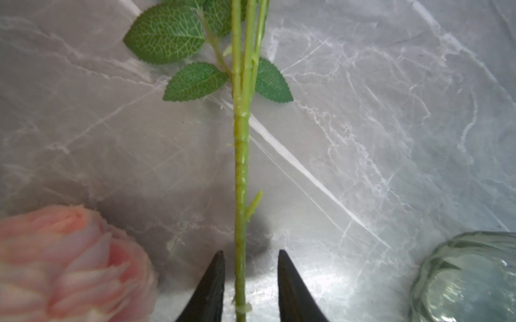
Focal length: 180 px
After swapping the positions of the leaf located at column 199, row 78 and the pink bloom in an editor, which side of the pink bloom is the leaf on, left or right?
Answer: Left
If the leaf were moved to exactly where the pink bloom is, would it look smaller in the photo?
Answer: No
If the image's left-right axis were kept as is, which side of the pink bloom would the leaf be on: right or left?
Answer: Right
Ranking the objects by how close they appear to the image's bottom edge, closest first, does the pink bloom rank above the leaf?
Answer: Yes
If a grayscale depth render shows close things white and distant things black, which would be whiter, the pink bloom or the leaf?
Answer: The pink bloom
